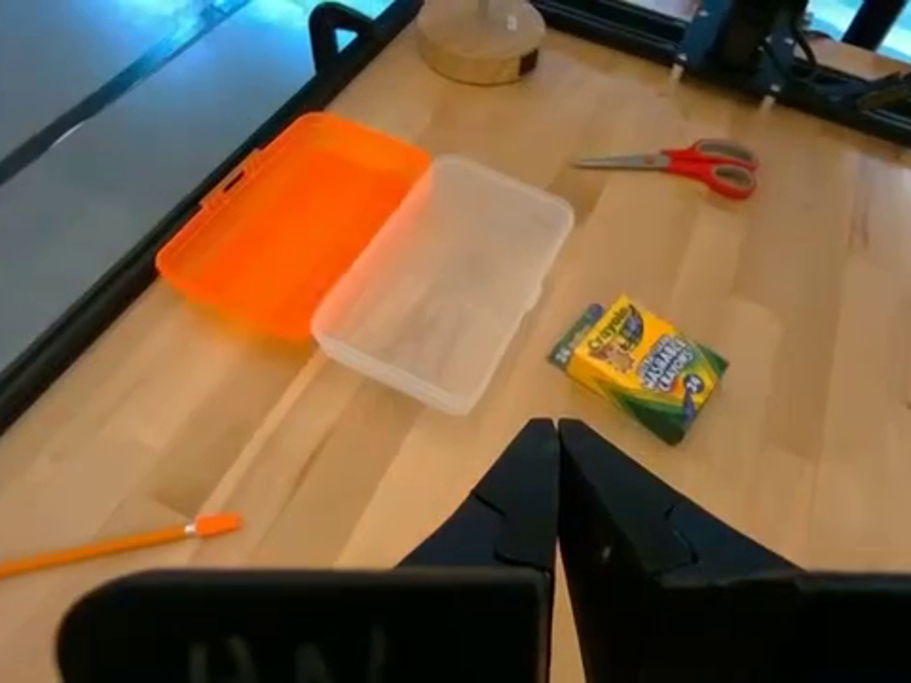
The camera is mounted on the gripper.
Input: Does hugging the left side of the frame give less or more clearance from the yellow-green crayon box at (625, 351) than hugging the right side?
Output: more
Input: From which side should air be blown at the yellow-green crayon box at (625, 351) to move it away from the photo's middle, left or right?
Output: left
